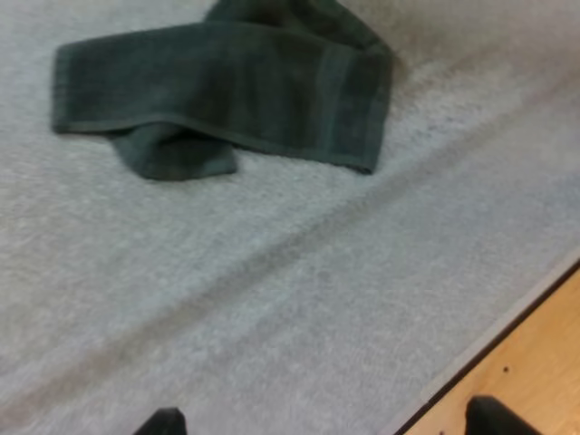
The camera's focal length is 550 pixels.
> When you look at this photo, can you tell me which of the two, point column 447, row 21 or point column 525, row 214, is positioned farther away from the camera that took it?
a. point column 447, row 21
b. point column 525, row 214
a
> I'd like the distance from the camera to point column 371, row 97.
a. 23 cm
b. 48 cm
b
> Estimate how far from the lens point column 98, row 133 is.
a. 43 cm
b. 122 cm
c. 207 cm
d. 72 cm
a
> Does point column 314, row 218 fall at a range of less than 55 cm from the camera?
a. Yes
b. No
a
> Point column 246, row 203 is how far from the camera?
a. 86 cm
b. 361 cm
c. 176 cm
d. 42 cm
d
